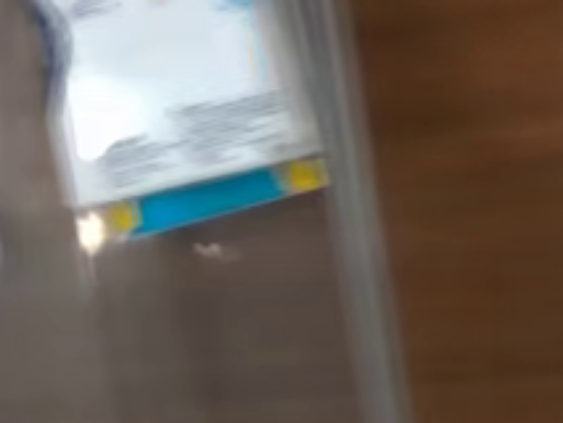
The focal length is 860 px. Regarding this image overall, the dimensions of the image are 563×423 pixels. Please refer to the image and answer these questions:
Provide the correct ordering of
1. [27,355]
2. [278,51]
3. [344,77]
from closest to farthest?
[278,51], [27,355], [344,77]

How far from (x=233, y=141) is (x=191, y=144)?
0.044 feet

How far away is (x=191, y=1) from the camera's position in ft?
0.853

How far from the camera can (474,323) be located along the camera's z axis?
1.088 feet

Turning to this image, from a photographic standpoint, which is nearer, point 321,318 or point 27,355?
point 27,355

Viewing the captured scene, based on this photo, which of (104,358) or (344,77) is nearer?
(344,77)

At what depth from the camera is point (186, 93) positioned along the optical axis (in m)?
0.262

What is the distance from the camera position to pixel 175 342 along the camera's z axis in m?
0.351

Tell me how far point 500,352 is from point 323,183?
93mm

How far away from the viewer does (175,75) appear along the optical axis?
26.2cm

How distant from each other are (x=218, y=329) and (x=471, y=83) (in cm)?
13.8

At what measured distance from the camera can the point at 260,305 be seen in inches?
13.57

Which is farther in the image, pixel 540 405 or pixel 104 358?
pixel 104 358

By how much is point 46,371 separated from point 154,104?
12.9 cm

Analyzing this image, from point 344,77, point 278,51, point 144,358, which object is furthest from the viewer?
point 144,358

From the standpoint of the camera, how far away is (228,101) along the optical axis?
260 mm

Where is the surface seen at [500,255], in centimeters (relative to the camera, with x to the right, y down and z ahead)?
(8.2, 1.6, 32.8)

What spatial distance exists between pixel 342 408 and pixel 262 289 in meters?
0.057

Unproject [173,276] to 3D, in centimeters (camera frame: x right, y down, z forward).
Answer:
(-4.5, 2.6, 34.9)

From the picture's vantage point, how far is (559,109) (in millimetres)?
320

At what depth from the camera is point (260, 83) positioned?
25.8 cm

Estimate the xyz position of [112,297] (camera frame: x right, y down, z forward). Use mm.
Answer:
(-71, 36, 354)

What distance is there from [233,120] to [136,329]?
12.9 centimetres
